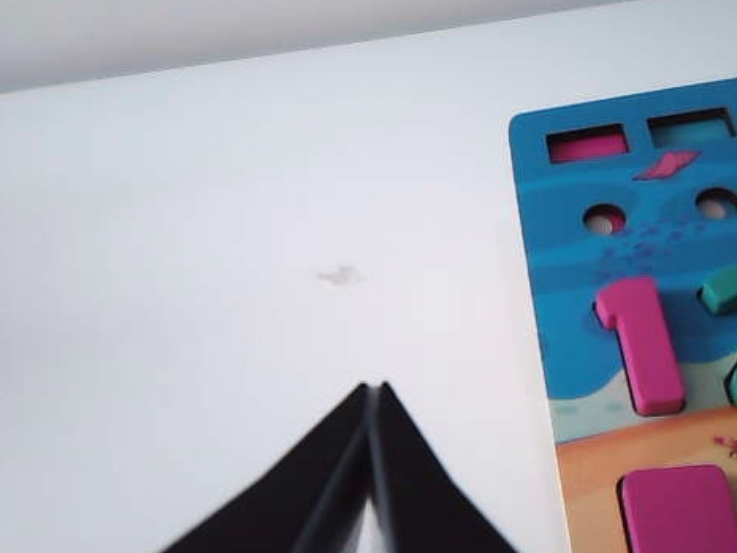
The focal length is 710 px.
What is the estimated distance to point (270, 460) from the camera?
9.43 inches

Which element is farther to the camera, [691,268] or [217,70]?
[217,70]

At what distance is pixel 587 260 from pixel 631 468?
64 mm

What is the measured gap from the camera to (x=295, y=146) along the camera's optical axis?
1.307 ft

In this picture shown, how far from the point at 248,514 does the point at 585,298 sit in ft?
0.451

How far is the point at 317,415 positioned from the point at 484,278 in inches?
3.44

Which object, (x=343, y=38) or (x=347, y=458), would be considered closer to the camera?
(x=347, y=458)

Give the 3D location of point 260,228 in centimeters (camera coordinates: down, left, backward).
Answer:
(-2.2, 5.0, -34.0)

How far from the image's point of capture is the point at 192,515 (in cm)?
23.2

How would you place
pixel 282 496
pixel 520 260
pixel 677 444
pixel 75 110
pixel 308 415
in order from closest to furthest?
pixel 282 496 < pixel 677 444 < pixel 308 415 < pixel 520 260 < pixel 75 110

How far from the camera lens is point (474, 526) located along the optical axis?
0.287ft

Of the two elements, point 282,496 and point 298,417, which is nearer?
point 282,496

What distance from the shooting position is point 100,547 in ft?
0.763

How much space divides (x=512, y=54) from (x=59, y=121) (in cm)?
29.3

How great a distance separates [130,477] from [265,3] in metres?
0.370

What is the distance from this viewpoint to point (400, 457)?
0.345ft

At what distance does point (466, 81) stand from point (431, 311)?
0.664 feet

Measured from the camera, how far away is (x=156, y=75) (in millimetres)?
514

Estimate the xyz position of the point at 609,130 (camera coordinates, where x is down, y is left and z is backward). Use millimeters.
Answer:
(-50, -82, -242)

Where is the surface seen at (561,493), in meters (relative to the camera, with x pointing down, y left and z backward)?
(0.054, -0.048, -0.176)

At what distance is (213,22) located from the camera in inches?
20.61

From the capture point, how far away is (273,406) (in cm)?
25.5

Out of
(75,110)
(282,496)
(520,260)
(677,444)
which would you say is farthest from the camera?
(75,110)
